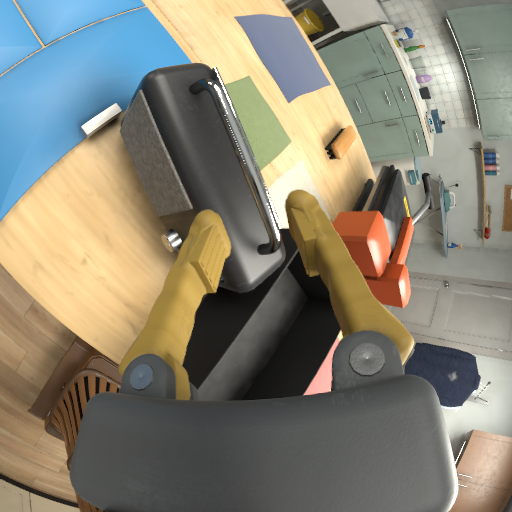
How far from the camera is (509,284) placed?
182.7 centimetres

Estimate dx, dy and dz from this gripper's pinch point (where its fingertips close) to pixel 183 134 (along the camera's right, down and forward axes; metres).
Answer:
(-0.065, -0.090, 0.058)

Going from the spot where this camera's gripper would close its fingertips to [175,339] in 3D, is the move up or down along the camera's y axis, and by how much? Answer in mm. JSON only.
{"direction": "down", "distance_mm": 49}

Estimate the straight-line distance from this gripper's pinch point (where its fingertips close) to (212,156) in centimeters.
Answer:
11.5

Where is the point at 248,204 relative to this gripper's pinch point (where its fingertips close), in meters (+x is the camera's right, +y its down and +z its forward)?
(-0.008, -0.034, 0.109)

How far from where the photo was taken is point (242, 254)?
244 millimetres

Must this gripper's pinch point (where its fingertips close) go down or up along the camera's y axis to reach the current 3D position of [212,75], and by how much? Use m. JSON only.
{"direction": "up", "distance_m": 0.169}

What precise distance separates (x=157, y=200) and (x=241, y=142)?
5.48 inches

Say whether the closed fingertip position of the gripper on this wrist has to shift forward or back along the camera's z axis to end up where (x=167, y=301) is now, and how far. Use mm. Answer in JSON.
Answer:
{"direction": "back", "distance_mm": 45}

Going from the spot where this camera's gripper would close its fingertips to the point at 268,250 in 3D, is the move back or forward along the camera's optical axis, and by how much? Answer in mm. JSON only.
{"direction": "forward", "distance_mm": 106}

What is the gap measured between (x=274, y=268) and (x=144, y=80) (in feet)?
0.797

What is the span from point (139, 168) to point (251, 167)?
0.158 m

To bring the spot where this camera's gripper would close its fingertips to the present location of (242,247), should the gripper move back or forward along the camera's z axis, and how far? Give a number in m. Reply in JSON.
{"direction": "forward", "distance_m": 0.109}

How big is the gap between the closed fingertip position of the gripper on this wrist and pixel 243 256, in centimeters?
11.3

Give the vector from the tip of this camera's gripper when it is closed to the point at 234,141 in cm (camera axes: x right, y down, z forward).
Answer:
(-1.8, -7.8, 5.5)

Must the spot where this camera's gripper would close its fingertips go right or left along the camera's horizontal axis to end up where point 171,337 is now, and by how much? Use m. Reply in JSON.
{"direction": "left", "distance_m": 0.031}

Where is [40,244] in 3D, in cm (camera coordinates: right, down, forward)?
(-27.5, -1.5, 22.5)

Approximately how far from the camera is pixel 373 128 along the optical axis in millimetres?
1883

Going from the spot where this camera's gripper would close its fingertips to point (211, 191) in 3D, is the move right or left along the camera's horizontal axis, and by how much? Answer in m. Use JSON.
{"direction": "left", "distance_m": 0.041}

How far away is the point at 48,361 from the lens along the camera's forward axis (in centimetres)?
78.1
